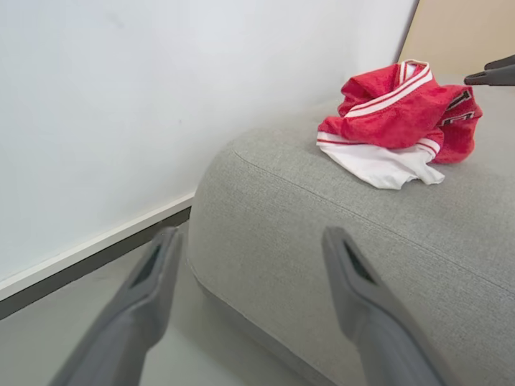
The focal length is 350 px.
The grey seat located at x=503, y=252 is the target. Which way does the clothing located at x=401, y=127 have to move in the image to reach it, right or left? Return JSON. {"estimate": "right"}
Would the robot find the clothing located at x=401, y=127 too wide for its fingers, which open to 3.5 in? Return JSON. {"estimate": true}
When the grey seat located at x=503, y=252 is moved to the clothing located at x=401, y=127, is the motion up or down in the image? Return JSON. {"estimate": "up"}
